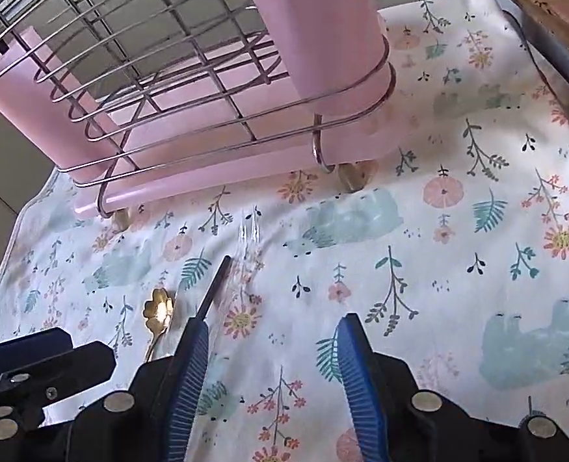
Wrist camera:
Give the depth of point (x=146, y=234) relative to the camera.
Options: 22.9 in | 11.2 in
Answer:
11.2 in
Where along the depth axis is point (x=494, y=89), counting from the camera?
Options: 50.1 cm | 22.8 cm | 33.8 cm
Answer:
22.8 cm
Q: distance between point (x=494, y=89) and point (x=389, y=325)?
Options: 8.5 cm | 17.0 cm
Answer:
17.0 cm
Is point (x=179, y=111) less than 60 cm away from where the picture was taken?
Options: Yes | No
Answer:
Yes
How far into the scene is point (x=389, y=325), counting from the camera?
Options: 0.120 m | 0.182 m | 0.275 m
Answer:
0.182 m
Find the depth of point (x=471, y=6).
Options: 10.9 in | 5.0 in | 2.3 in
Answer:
10.9 in
